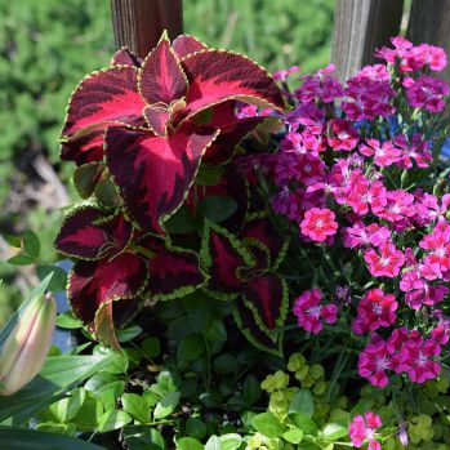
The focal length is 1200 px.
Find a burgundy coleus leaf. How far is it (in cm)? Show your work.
Pixel: (155, 169)
Edges: (125, 208), (191, 124)
Span in the image = √((191 − 125)² + (208 − 124)²) = 107 px
Real span ≈ 7.6 cm
Depth = focal length × real span / span in the image = 1200 × 7.6 / 107 = 85.2 cm
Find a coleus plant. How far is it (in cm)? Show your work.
Pixel: (156, 178)
Edges: (164, 34), (174, 297)
Span in the image = √((174 − 164)² + (297 − 34)²) = 263 px
Real span ≈ 19.9 cm
Depth = focal length × real span / span in the image = 1200 × 19.9 / 263 = 90.8 cm
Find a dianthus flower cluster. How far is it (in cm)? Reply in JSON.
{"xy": [417, 231], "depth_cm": 96.0}
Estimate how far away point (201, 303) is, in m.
0.942
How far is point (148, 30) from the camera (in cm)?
98.9
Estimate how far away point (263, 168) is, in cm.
95.4
